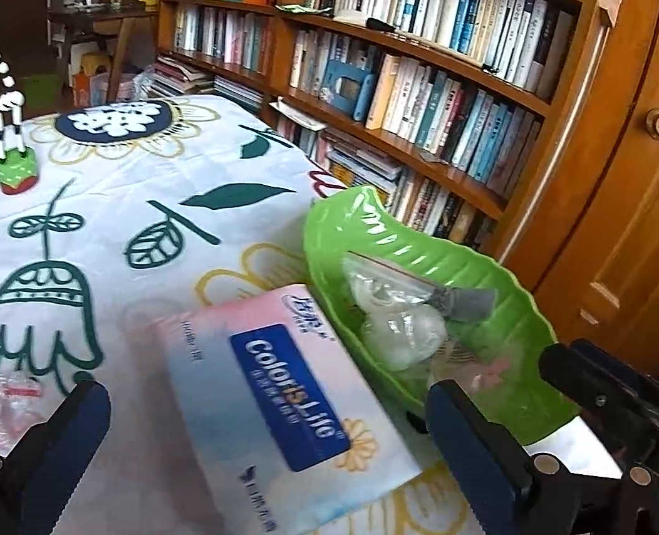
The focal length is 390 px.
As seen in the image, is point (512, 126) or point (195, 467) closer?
point (195, 467)

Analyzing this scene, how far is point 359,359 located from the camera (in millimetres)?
208

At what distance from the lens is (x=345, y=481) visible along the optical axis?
0.466 ft

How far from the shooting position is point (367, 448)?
15.6 centimetres

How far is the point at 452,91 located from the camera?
820mm

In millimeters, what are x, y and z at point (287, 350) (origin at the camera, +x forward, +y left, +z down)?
(181, 19, 40)

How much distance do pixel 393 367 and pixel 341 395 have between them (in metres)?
0.04

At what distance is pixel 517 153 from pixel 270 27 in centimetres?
85.6

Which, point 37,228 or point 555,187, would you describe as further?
point 555,187

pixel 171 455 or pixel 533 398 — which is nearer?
pixel 171 455

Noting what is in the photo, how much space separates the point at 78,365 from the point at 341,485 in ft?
0.53

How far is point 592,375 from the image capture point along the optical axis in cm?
13.6

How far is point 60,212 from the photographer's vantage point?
0.27 metres

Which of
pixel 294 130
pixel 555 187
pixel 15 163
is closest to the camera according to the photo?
pixel 15 163

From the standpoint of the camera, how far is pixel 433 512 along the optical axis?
0.610 feet

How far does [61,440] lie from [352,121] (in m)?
1.01

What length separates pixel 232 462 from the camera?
0.14 meters

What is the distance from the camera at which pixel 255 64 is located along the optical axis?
1.20 meters

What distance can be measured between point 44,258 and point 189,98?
391 millimetres

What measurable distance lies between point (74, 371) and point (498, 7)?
0.95 m

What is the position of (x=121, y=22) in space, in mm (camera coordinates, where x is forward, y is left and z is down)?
(1254, 857, -1086)

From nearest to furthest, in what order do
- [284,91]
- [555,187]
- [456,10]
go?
[456,10], [555,187], [284,91]

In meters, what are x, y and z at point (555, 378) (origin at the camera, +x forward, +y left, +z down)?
(0.151, -0.106, 0.049)
